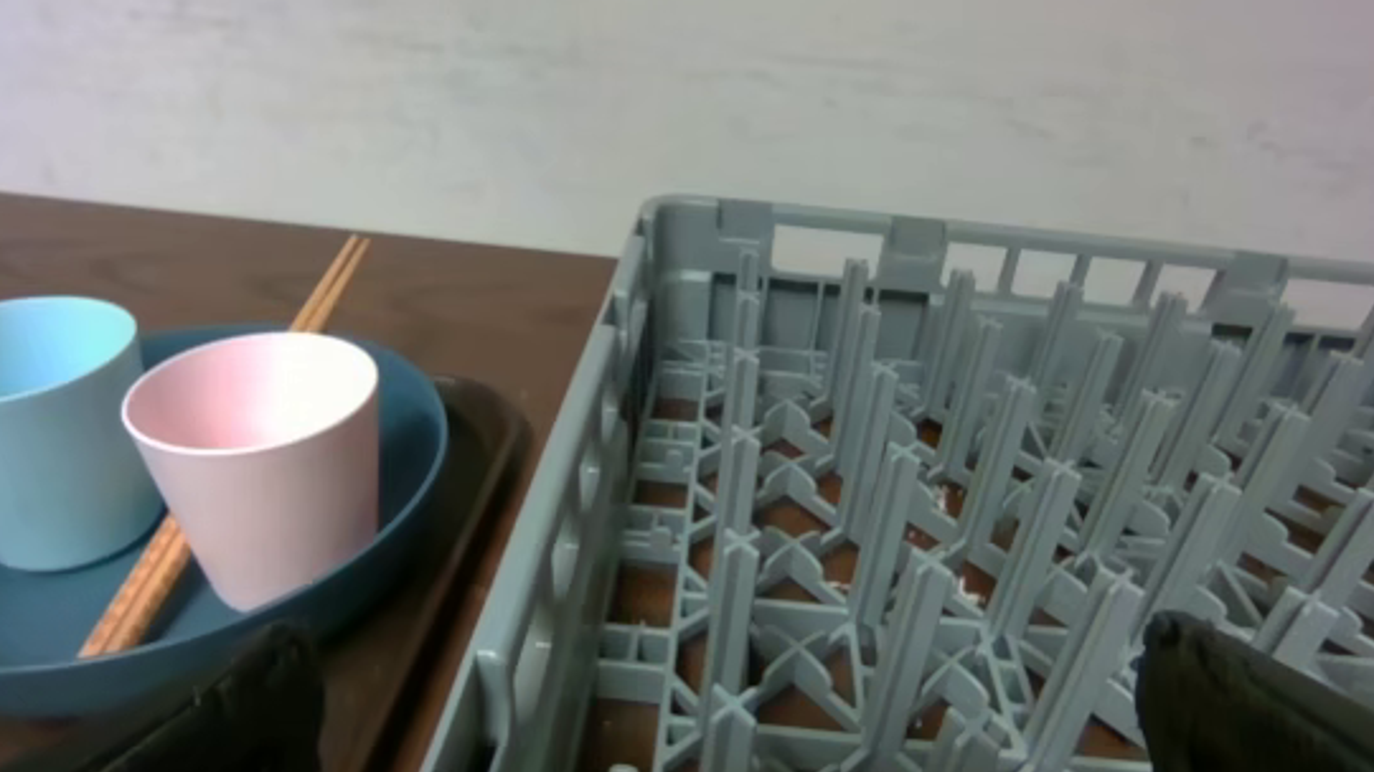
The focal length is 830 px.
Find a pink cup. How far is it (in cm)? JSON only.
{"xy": [252, 415], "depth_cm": 30.4}
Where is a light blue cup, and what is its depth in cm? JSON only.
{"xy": [21, 364], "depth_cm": 30.3}
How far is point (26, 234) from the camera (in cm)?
56.4
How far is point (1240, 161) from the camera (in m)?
0.531
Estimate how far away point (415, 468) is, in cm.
34.0
